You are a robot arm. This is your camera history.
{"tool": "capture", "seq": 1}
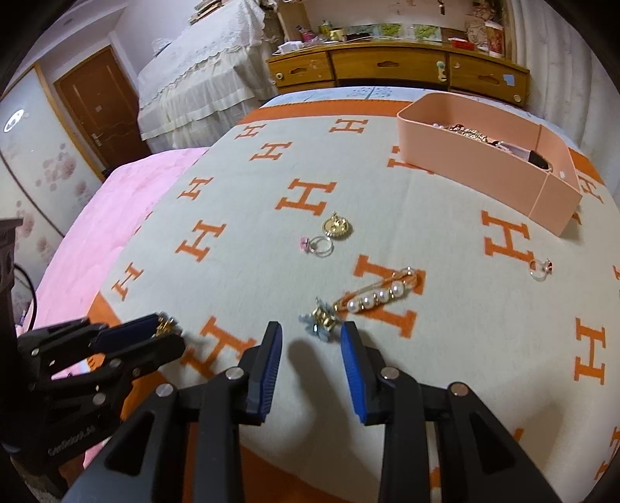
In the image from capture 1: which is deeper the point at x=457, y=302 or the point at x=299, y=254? The point at x=299, y=254.
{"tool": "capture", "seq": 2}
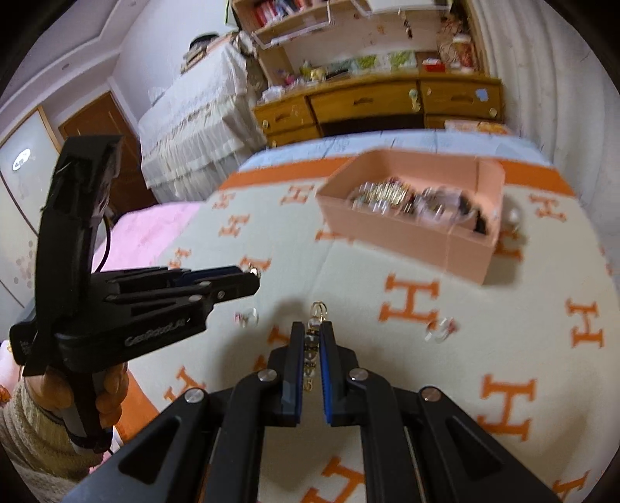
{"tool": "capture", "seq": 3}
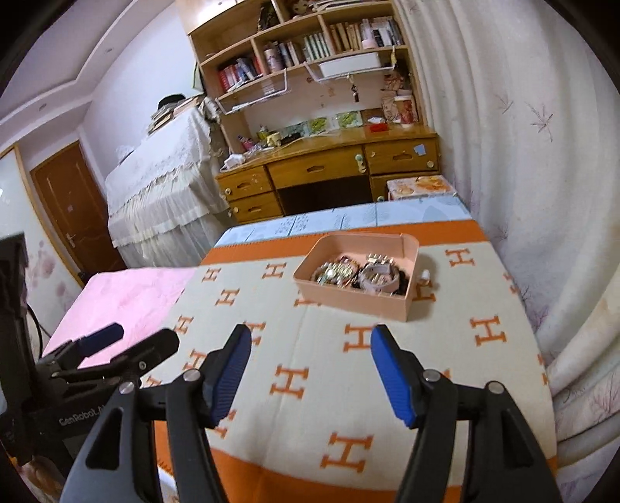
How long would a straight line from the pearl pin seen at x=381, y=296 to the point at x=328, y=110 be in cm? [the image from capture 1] 32.6 centimeters.
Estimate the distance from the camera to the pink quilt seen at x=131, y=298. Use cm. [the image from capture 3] 83.8 centimeters.
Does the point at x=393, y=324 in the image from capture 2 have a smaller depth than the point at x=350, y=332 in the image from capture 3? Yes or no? Yes.
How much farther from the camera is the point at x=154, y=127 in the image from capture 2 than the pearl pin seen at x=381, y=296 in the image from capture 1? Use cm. 133.6 centimeters.
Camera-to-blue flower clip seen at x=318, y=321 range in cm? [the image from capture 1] 12.7 centimeters.
